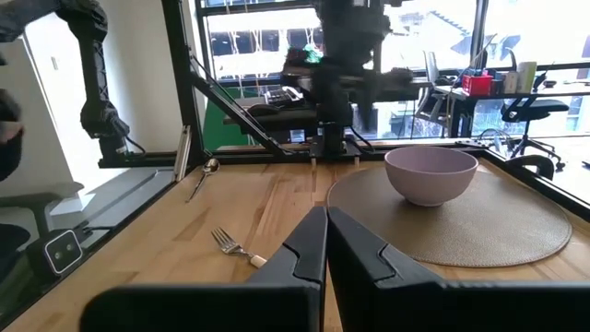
### What forward distance along the gripper's pointing direction separates the fingertips from the bowl at [439, 176]? Round it.
0.32 m.

### How far do I shift left or right to line up with the utensil at [230, 247]? Round it.
Left: 0.11 m.

### So is the bowl at [439, 176] left of the fingers, or right of them?
Right.

### In the wrist camera, up or down from the end effector centerline, how far is the utensil at [230, 247]? Round it.
Down: 0.20 m.

### camera to the utensil at [230, 247] distance pls
Round it.
0.42 m.

